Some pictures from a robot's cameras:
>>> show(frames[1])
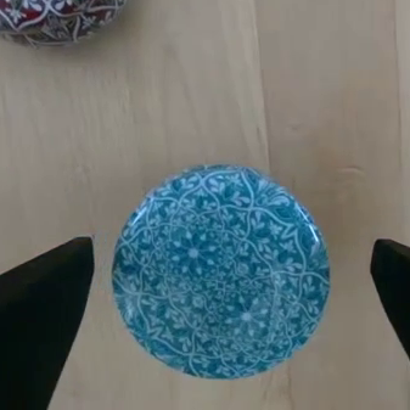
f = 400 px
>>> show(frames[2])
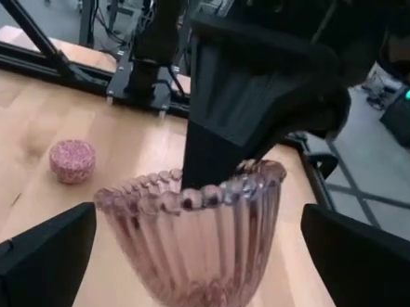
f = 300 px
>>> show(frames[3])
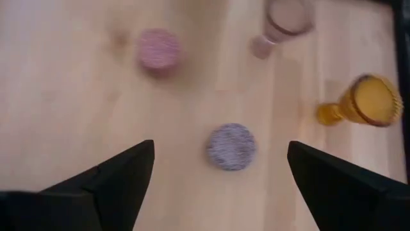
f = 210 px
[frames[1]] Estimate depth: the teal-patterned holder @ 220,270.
Approximately 4.1 inches.
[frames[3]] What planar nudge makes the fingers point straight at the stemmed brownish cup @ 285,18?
3.8 inches right, 3.1 inches up.
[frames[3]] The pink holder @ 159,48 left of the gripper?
Yes.
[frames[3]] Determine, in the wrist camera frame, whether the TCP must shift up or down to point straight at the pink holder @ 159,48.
Up.
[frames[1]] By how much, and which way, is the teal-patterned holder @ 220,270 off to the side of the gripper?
0.2 inches left.
